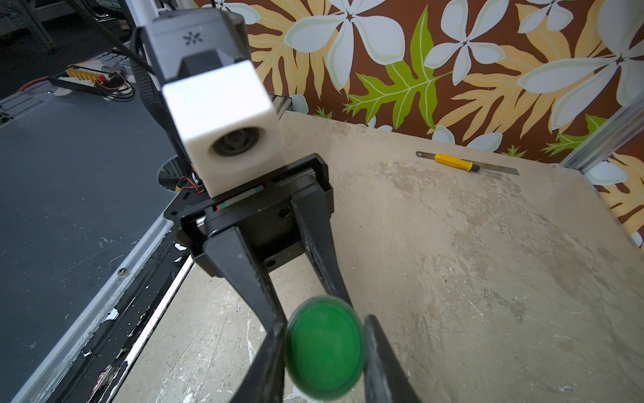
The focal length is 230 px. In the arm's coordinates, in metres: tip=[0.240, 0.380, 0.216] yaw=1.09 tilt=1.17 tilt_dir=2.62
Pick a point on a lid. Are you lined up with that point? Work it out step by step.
Lid: at (325, 347)
Where the gripper would land if it went straight down: (322, 330)
Gap right in the picture: about 0.001 m
Gap up in the picture: about -0.006 m
Picture right, in the arm's axes = (cos(yaw), sin(yaw)) = (cos(1.09), sin(1.09)) = (0.462, 0.887)
Picture up, in the arm's axes = (-sin(yaw), cos(yaw)) = (-0.887, 0.462)
Move = gap right * picture right + gap up * picture up = 0.001 * (0.462, 0.887) + (-0.006) * (-0.887, 0.462) = (0.006, -0.002) m
New position = tip + move = (0.240, 0.380) + (0.006, -0.002) = (0.246, 0.378) m
Length of the move = sqrt(0.006^2 + (-0.002)^2) = 0.006 m
Lined up (within 0.02 m)? 0.006 < 0.02, so yes
